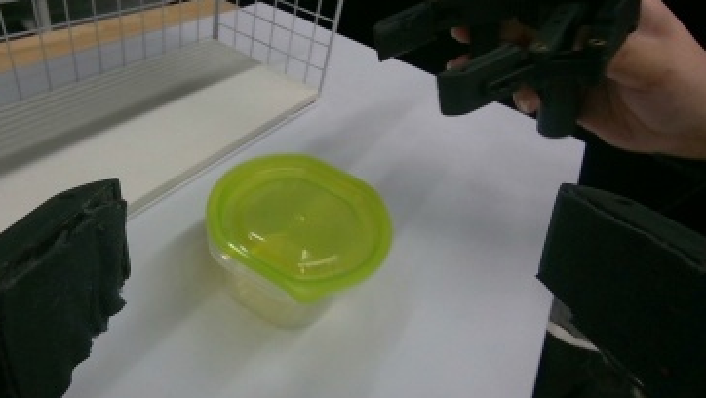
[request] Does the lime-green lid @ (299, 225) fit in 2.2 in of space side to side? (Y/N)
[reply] N
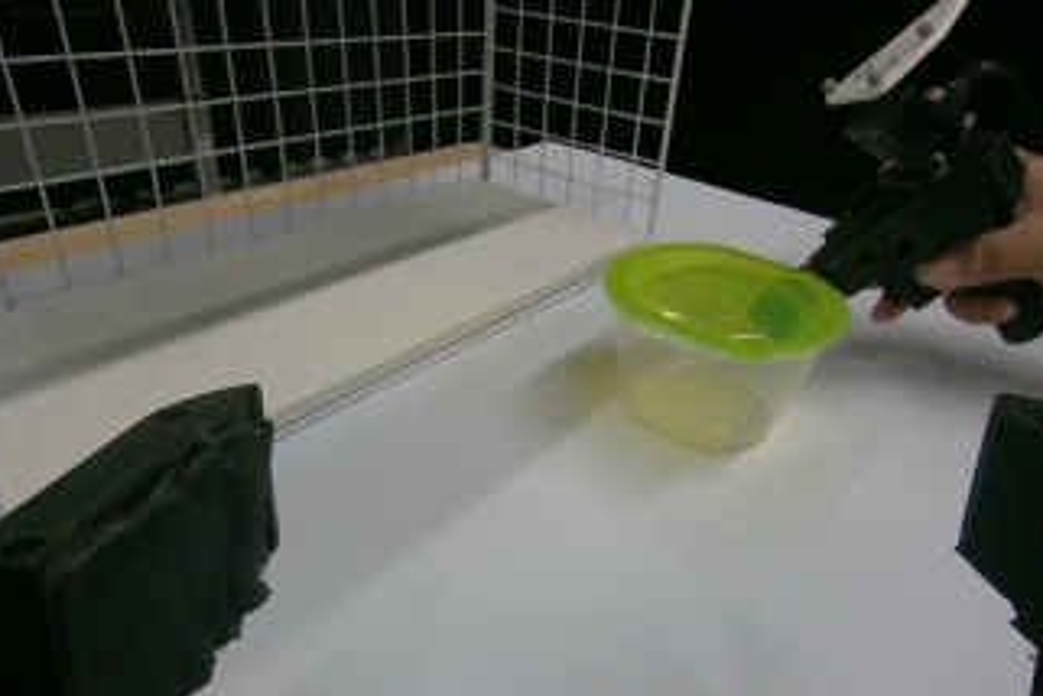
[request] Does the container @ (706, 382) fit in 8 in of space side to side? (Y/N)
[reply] Y
